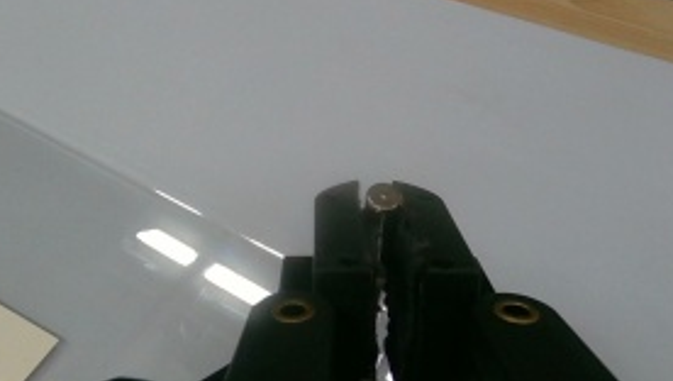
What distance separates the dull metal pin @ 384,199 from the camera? Approximately 101mm.
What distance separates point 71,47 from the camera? Approximately 232mm.
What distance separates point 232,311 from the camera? Approximately 150mm.
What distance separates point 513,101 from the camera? Approximately 207mm.
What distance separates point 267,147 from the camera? Approximately 191mm.
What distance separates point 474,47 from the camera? Approximately 229mm.
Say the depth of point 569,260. Approximately 160mm.
